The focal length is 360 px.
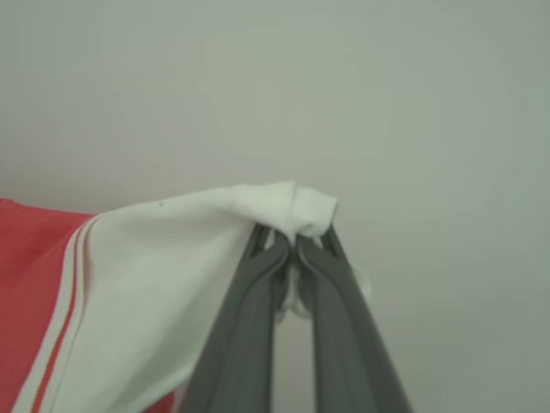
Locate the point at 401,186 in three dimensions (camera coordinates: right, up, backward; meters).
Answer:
(0.097, 0.015, -0.273)

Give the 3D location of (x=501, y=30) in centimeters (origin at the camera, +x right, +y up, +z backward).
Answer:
(15.5, 12.0, -22.9)

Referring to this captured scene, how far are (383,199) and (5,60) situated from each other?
0.33m

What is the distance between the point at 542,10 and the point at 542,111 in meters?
0.07

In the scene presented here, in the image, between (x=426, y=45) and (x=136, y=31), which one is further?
(x=136, y=31)

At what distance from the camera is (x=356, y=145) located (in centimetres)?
26.9

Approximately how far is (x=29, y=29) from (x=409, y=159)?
1.048 feet

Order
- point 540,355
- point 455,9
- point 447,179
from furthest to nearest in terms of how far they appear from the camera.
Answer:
point 540,355
point 447,179
point 455,9

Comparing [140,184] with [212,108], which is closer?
[212,108]

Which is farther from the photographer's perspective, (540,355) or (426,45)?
(540,355)

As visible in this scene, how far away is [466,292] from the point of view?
0.957 feet

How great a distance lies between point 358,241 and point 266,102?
0.13m

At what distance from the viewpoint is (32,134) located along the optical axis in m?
0.32

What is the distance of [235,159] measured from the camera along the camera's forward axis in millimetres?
289

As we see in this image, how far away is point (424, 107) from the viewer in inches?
9.88

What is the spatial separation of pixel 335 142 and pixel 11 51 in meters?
0.28

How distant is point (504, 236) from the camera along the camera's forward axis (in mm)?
271

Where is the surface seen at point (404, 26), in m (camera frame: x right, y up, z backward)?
(0.090, 0.126, -0.239)

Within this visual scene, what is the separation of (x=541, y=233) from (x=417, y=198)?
0.10 meters

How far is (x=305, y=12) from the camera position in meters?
0.25

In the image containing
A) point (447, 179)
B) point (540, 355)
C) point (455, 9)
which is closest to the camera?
point (455, 9)

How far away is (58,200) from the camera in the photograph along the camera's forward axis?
0.33 meters

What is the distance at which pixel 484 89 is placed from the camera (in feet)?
0.79
